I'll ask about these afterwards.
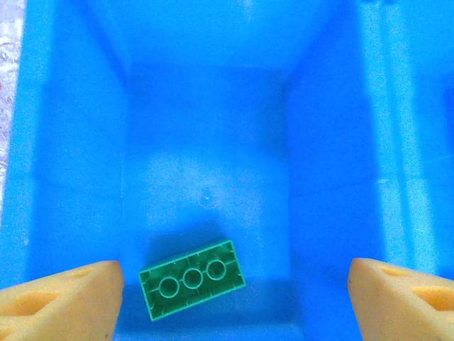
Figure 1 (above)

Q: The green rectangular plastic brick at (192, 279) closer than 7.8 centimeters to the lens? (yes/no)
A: No
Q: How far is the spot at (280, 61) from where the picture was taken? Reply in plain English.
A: Its depth is about 22.1 centimeters.
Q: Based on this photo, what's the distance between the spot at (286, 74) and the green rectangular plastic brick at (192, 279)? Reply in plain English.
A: It's about 17.4 centimeters.
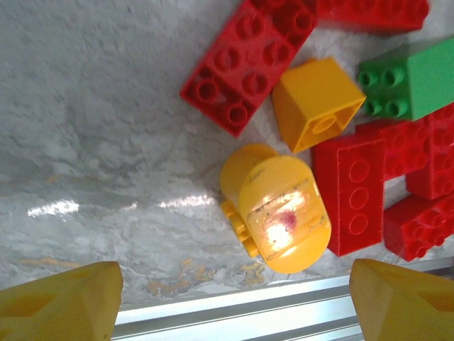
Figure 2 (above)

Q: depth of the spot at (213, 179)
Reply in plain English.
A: 14.7 centimeters.
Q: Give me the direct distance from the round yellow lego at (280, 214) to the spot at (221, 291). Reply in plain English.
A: Around 7.6 centimeters.
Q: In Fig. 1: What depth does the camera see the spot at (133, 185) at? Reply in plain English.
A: It's 20.6 centimeters away.
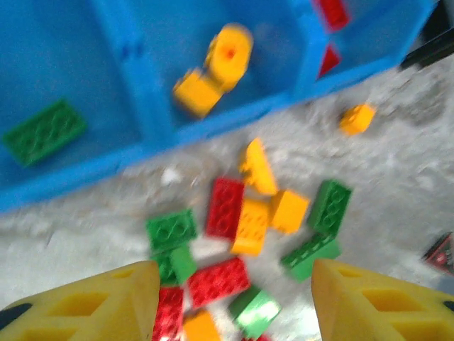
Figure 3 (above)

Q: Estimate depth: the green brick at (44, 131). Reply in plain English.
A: The depth is 25.4 centimeters.
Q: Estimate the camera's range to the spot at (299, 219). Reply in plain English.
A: It's roughly 30.4 centimeters from the lens.
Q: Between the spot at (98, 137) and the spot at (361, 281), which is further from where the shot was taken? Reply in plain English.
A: The more distant is the spot at (98, 137).
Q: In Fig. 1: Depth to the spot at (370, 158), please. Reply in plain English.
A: Its depth is about 12.4 centimeters.
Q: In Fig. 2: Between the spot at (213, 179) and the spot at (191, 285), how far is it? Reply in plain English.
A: Approximately 6.4 centimeters.
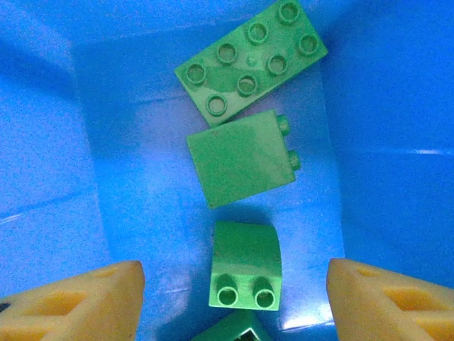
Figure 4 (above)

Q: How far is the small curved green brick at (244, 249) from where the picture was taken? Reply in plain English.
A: It's 13.1 centimeters away.
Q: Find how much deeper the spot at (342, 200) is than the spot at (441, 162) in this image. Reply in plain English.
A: Around 6.6 centimeters, I think.
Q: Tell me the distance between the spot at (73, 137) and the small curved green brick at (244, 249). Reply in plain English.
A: Best guess: 9.7 centimeters.
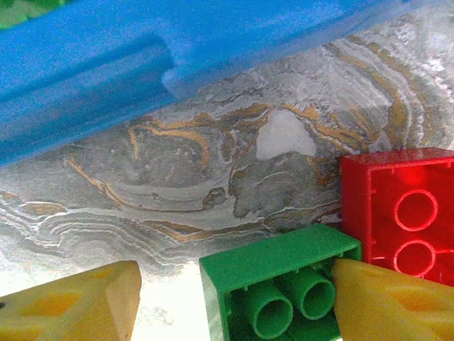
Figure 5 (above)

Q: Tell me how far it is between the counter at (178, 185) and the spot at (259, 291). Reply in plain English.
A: Close to 4.6 centimeters.
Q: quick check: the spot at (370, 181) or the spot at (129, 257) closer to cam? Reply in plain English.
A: Going with the spot at (370, 181).
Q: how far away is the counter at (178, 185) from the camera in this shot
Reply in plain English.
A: That's 10.3 centimeters.
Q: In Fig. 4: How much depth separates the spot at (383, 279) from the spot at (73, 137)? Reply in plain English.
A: It's 5.9 centimeters farther away.
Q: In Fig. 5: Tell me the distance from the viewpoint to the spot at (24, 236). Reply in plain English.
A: Roughly 10.7 centimeters from the viewpoint.
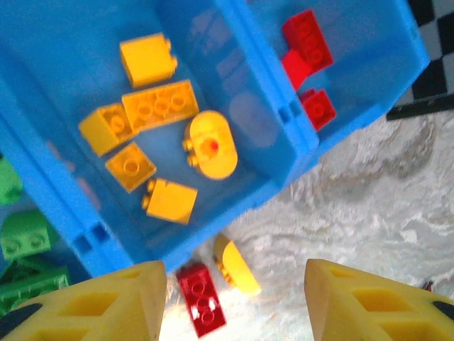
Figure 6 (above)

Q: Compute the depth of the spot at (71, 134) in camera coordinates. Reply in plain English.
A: Roughly 25.0 centimeters.
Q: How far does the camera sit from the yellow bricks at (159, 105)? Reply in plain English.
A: Roughly 25.8 centimeters.
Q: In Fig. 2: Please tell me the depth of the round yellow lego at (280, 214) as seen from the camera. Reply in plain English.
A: The round yellow lego at (280, 214) sits about 12.3 centimeters away.
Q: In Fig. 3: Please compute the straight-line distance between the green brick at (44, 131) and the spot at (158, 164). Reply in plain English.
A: Approximately 10.8 centimeters.
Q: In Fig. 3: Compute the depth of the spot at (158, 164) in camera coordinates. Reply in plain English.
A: The spot at (158, 164) sits about 30.0 centimeters away.
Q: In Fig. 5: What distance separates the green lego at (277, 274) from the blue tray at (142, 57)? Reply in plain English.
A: Around 6.8 centimeters, point to point.
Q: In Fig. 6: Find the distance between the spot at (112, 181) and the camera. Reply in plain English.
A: Close to 26.1 centimeters.
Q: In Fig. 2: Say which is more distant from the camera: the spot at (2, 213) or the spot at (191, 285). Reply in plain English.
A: That would be the spot at (191, 285).
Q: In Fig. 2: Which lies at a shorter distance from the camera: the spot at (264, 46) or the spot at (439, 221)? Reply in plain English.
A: Closer: the spot at (264, 46)
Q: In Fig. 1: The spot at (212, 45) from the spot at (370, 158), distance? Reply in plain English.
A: Around 13.1 centimeters, point to point.
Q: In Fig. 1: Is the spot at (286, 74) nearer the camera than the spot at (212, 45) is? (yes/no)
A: No
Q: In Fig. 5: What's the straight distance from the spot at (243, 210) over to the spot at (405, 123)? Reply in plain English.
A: Around 6.7 centimeters, point to point.
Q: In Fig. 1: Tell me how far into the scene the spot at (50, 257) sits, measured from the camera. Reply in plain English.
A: It's roughly 11.4 centimeters from the lens.
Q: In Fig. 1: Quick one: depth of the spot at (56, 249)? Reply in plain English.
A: Depth: 11.8 centimeters.
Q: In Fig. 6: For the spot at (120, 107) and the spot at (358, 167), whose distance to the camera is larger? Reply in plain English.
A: Looks like the spot at (358, 167).
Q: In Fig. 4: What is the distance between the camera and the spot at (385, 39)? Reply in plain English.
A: I'd estimate 9.4 centimeters.
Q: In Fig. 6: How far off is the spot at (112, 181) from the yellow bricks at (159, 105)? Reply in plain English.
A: Close to 8.4 centimeters.
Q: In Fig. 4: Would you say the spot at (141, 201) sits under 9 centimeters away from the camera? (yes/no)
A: No
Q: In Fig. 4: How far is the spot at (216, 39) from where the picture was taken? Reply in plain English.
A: The depth is 13.9 centimeters.
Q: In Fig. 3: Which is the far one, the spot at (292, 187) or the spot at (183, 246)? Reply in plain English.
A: Farther: the spot at (292, 187)
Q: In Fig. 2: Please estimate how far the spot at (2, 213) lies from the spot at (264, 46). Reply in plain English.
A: roughly 13.5 centimeters
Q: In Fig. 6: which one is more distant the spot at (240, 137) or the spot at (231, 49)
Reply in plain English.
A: The spot at (240, 137), it's more distant.
